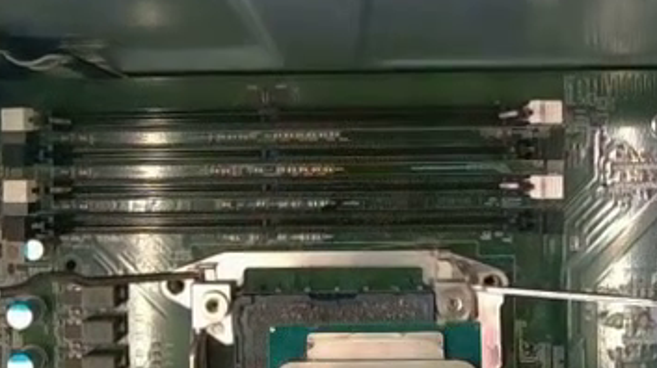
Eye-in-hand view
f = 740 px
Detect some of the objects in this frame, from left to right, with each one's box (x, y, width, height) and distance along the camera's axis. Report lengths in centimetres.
1. black RAM slot: [48, 191, 479, 23], 22.0 cm
2. black RAM slot: [52, 158, 491, 32], 21.9 cm
3. metal CPU socket bracket: [162, 251, 346, 93], 21.7 cm

